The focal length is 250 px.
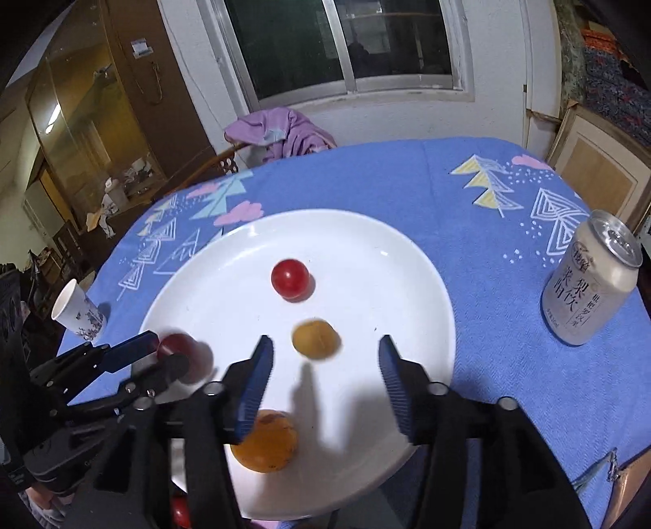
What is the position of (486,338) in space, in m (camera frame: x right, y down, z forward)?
(0.116, 0.044, 0.152)

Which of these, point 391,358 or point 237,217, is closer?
point 391,358

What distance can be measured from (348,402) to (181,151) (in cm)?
130.5

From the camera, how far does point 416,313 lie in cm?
16.1

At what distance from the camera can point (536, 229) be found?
198mm

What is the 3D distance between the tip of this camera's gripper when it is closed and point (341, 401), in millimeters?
46

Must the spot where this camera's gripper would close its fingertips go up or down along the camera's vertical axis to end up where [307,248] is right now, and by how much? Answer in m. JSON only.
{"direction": "up", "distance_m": 0.064}

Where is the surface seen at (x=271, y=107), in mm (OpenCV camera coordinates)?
(-303, -923, 1110)

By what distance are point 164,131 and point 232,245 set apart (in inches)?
42.98

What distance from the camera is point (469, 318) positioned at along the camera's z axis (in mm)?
166

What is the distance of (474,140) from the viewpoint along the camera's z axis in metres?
0.338

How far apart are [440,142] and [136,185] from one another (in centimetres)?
149.7

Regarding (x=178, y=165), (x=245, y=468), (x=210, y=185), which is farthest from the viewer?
(x=178, y=165)

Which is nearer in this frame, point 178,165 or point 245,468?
point 245,468

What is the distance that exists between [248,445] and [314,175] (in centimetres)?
34.5

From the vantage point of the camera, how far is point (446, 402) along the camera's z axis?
0.065 meters

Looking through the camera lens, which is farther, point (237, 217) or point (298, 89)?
point (298, 89)

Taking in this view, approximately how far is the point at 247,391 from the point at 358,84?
1.322 metres

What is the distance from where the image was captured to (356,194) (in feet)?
0.984

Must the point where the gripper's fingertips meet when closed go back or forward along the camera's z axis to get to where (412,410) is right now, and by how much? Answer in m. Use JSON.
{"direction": "back", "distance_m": 0.065}

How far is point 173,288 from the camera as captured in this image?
0.720 ft

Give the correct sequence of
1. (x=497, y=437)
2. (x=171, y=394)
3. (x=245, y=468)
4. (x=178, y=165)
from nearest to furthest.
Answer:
(x=497, y=437) → (x=245, y=468) → (x=171, y=394) → (x=178, y=165)

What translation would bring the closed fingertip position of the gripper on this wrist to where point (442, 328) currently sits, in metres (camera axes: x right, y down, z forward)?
(0.067, -0.006, 0.006)

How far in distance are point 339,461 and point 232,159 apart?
1.135 meters

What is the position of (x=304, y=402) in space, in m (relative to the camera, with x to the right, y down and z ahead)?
(-0.015, 0.082, 0.150)

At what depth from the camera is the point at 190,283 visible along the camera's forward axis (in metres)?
0.229

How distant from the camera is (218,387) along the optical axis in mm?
73
